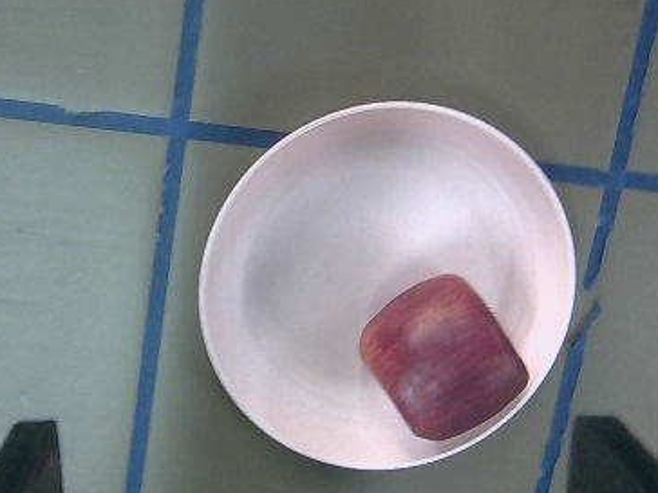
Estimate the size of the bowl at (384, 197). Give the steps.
Real size: about 19.6 cm
Edge pixels: (199, 285), (573, 285)
Size in the image = 573 - 199 = 374 px
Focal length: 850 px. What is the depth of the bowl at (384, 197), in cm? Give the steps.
Depth = focal length * real size / size in the image = 850 * 19.6 / 374 = 44.5 cm
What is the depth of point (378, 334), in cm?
42.0
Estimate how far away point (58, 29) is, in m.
0.437
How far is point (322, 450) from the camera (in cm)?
46.2
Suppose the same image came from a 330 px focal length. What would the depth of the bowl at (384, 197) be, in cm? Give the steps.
Depth = focal length * real size / size in the image = 330 * 19.6 / 374 = 17.3 cm
